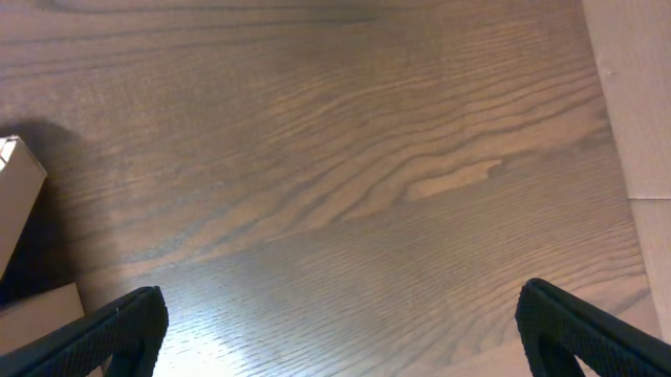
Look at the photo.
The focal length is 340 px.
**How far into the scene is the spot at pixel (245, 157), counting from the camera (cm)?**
The depth is 32.4 centimetres.

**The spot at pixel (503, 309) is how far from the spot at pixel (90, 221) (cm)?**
roughly 42.0 centimetres

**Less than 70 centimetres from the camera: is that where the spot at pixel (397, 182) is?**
Yes

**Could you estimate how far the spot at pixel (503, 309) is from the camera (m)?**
Estimated at 0.369 metres.

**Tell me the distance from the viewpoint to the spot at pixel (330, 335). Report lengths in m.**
Depth: 0.335 metres.

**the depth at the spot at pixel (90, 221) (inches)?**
Around 11.7 inches.

